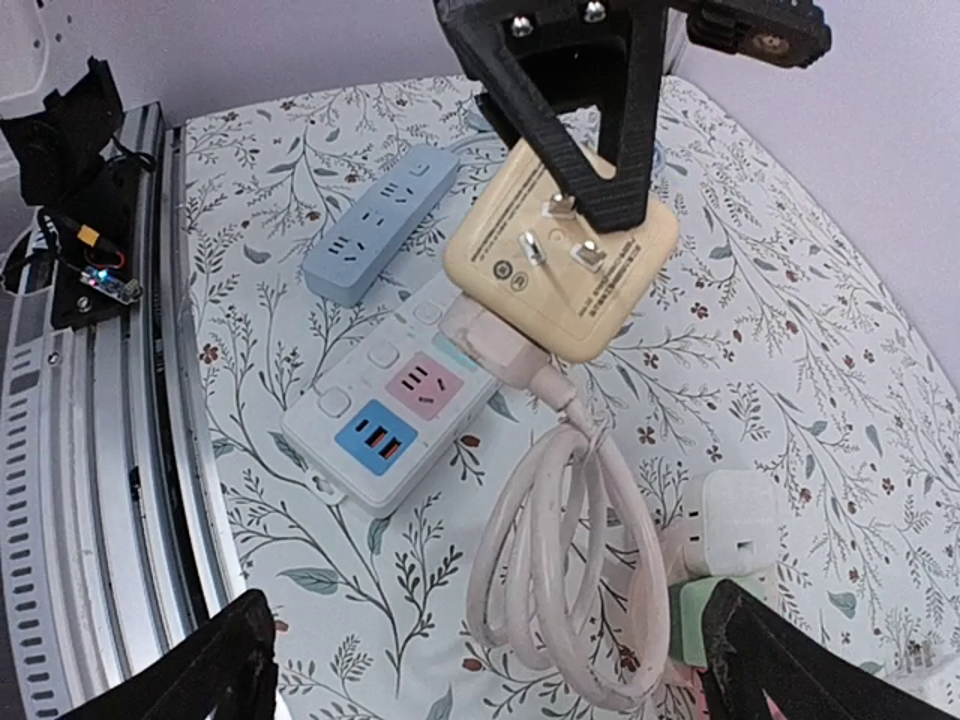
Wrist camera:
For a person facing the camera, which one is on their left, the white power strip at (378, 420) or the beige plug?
The beige plug.
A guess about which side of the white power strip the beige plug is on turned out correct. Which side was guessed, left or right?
Right.
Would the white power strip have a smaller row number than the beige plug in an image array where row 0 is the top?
No.
